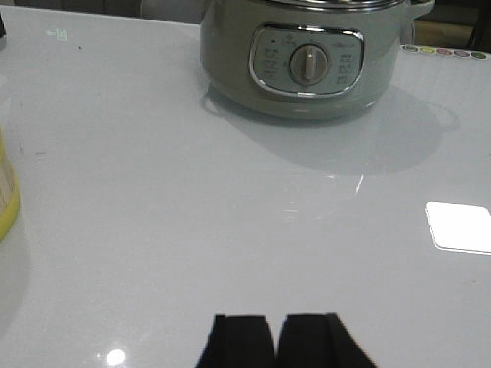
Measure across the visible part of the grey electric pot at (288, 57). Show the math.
Real span ≈ 22.9 cm
Edge pixels: (201, 58), (395, 58)
Apparent span = 395 - 201 = 194 px
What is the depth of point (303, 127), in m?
0.576
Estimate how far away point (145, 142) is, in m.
0.525
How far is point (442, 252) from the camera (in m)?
0.427
